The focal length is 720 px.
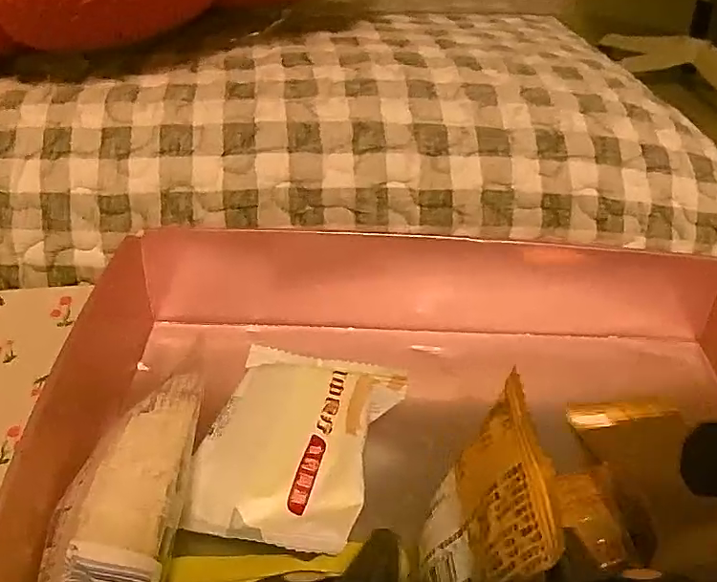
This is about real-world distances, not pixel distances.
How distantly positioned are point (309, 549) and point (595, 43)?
2.207 meters

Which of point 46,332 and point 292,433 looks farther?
point 46,332

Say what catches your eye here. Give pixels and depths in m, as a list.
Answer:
- pink box (441, 285): 0.291 m
- white sachet (297, 447): 0.215 m
- long pale packet (135, 485): 0.179 m
- gold waffle-print snack packet (493, 505): 0.144 m

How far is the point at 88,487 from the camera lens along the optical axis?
17.8 cm

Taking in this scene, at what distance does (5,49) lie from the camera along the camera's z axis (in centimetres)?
34.6

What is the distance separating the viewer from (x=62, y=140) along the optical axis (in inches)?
12.79

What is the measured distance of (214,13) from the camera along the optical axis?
1.342ft

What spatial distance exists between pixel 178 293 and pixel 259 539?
0.130 m

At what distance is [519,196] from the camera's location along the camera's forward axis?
0.342 metres

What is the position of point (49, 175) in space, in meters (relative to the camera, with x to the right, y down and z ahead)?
(-0.151, -0.058, 0.320)

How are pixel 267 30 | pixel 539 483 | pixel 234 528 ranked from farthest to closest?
pixel 267 30 > pixel 234 528 > pixel 539 483

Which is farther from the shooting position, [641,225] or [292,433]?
[641,225]

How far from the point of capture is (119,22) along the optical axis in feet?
1.101

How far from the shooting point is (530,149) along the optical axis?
346 millimetres

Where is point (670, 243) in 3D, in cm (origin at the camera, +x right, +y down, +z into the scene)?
(16.6, -2.9, 35.6)

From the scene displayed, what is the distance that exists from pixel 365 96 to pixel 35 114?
16.9 centimetres

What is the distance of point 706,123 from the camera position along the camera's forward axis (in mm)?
1594

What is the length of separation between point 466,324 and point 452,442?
6.7cm
